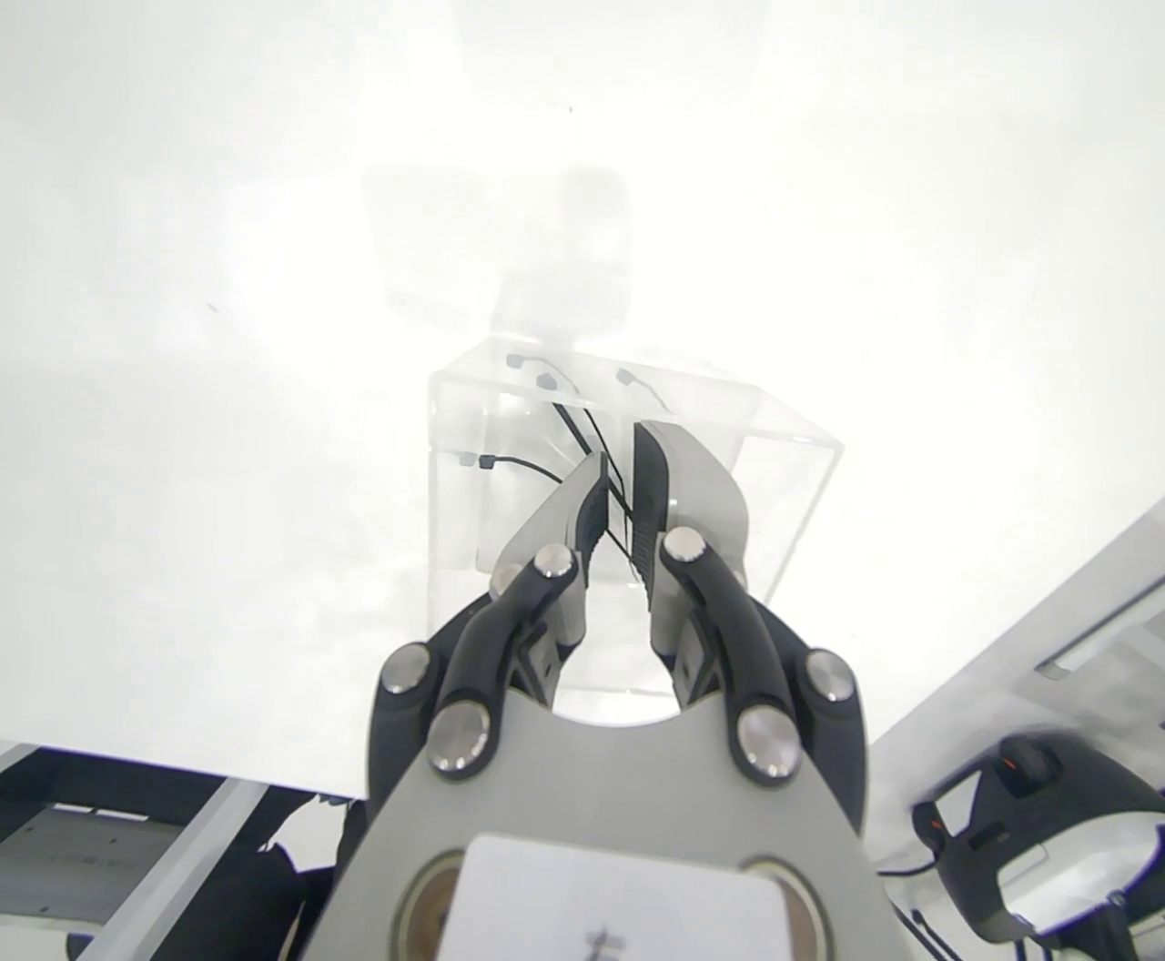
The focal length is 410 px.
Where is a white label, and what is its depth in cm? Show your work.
Location: (528, 899)
Edge pixels: (454, 897), (783, 897)
Size in the image = 783 - 454 = 329 px
Actual size ≈ 3.5 cm
Depth = focal length × actual size / size in the image = 410 × 3.5 / 329 = 4.4 cm
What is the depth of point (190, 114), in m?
0.095
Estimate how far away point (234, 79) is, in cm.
9.2
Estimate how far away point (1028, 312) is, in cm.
12.7
